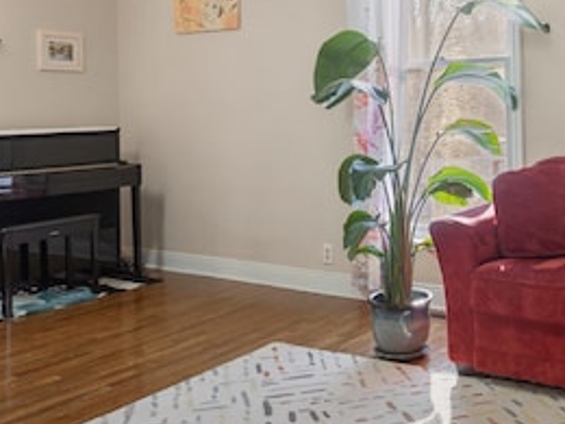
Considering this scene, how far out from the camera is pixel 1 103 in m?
5.11

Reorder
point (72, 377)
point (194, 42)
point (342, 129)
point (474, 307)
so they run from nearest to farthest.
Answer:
1. point (474, 307)
2. point (72, 377)
3. point (342, 129)
4. point (194, 42)

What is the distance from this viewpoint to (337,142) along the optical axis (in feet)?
14.4

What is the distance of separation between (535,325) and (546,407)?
31 centimetres

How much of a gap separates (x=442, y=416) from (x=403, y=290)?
79 centimetres

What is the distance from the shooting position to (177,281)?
16.8 feet

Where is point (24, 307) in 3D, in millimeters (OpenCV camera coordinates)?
(-1502, 542, 4697)

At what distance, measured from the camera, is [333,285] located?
4.52 m

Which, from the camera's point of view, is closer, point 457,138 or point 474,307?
point 474,307

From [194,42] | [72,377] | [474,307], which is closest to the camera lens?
[474,307]

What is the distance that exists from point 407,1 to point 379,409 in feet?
7.40

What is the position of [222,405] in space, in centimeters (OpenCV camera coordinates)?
(-21, 75, 296)

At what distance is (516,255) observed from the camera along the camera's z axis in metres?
2.96

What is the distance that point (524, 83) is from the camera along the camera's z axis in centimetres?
350

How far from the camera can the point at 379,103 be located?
11.9 ft

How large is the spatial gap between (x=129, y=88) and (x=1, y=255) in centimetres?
158

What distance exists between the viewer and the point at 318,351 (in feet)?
11.5

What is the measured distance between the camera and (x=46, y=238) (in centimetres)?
473

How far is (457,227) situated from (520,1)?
1413 mm

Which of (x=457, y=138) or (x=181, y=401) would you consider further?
(x=457, y=138)

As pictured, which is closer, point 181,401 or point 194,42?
point 181,401

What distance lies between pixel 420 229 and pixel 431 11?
4.34ft

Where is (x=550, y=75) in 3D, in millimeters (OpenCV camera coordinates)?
(1436, -726, 3396)
